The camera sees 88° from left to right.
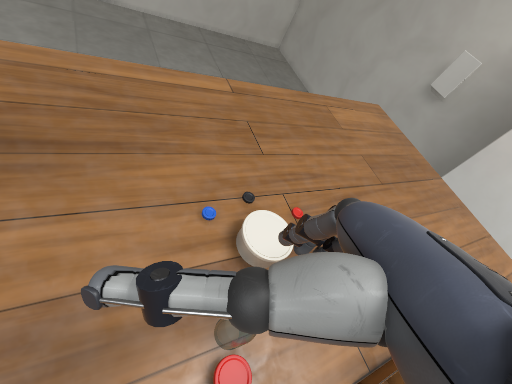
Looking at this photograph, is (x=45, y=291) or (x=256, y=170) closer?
(x=45, y=291)

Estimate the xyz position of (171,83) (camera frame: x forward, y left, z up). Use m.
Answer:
(0.786, 0.252, 0.324)

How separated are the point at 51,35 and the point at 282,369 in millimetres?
2654

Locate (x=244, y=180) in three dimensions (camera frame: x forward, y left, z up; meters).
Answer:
(0.672, 0.029, 0.029)

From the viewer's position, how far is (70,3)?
231.7 centimetres

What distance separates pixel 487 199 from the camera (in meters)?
1.362

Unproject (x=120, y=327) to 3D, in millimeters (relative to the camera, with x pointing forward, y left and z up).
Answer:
(391, 201, -201)

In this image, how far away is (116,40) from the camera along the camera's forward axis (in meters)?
2.270

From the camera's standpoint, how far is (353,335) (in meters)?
0.081

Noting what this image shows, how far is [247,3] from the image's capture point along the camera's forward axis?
3.033 m

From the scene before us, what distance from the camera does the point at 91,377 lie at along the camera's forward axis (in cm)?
34.7

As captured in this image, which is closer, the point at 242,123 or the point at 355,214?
the point at 355,214

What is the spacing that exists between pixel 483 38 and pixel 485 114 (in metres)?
0.512

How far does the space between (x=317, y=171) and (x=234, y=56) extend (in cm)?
265.1

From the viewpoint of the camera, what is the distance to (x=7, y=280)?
371 mm

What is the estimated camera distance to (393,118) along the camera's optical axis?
235.6 centimetres

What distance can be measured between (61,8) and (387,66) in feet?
9.380

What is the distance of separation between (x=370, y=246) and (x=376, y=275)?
1.6 cm

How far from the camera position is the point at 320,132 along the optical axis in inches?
38.32

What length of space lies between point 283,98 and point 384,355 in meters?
0.855

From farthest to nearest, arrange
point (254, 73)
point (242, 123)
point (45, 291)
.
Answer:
point (254, 73), point (242, 123), point (45, 291)

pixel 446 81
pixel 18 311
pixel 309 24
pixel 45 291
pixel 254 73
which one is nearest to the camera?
pixel 18 311

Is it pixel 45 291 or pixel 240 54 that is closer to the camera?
pixel 45 291
